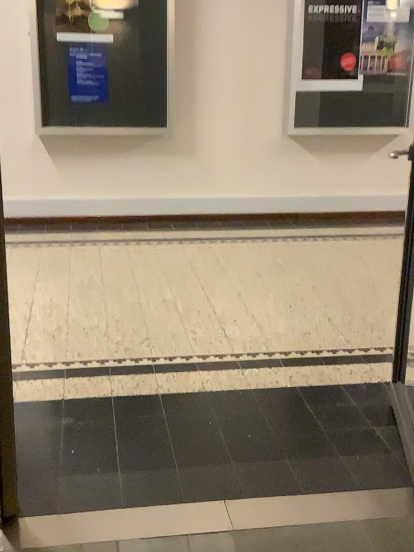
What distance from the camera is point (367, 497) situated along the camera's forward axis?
8.24ft

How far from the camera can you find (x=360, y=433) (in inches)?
117

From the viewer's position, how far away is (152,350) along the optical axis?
366 centimetres

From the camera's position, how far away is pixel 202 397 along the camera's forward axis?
10.6 ft

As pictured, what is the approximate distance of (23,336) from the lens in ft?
12.5

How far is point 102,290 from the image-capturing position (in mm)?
4517

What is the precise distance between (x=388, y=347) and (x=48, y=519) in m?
1.97

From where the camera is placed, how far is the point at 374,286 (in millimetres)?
4630

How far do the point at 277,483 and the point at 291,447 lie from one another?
267 mm

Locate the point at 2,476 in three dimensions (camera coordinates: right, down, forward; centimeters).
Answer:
(-61, 60, 230)

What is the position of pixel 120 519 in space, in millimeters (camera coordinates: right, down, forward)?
(-268, 751, 2388)

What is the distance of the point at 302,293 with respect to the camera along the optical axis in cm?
450

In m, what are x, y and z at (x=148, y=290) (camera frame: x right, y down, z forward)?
(-0.34, 0.08, 4.51)

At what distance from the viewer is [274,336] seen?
12.7ft
